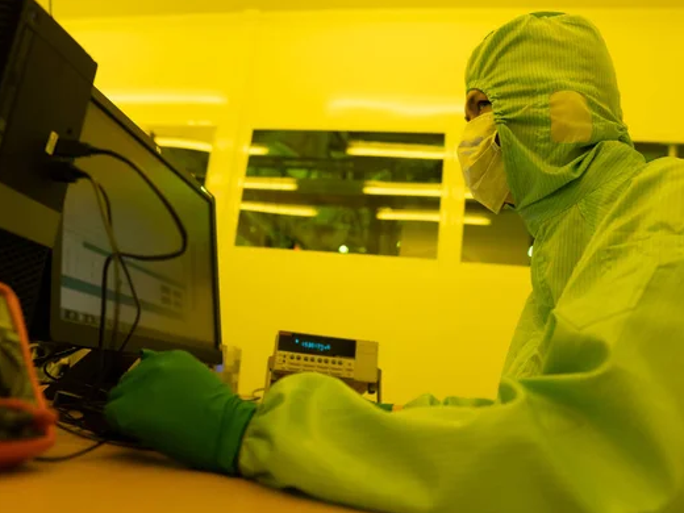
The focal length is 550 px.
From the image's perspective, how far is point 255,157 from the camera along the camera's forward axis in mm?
2734

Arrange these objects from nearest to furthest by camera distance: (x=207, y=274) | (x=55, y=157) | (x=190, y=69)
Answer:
(x=55, y=157) < (x=207, y=274) < (x=190, y=69)

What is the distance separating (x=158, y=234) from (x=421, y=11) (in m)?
2.24

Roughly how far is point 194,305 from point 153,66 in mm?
2175

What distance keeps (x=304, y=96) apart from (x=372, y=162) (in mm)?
515

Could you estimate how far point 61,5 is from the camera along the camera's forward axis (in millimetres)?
3089

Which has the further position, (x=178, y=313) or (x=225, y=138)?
(x=225, y=138)

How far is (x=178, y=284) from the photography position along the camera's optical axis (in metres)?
1.20

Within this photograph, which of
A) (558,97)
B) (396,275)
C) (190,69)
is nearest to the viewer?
(558,97)

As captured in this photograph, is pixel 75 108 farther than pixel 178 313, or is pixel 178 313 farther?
pixel 178 313

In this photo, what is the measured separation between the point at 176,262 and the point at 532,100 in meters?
0.78

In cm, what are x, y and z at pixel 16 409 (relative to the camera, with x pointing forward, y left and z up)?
(46, 27, -13)

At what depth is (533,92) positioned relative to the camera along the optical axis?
0.95 metres

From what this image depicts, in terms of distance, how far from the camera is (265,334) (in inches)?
96.9

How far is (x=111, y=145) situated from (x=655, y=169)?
81 centimetres

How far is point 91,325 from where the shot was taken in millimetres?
796

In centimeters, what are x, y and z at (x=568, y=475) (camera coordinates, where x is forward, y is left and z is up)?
(45, -19, -18)

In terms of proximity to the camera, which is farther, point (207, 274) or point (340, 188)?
point (340, 188)

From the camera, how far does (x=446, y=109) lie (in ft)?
8.54

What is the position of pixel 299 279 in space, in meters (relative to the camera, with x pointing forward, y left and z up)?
(2.50, 0.19, -0.10)

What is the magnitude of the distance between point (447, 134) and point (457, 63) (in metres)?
0.40

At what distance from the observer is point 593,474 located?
1.52 feet

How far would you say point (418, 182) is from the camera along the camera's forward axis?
8.35 ft
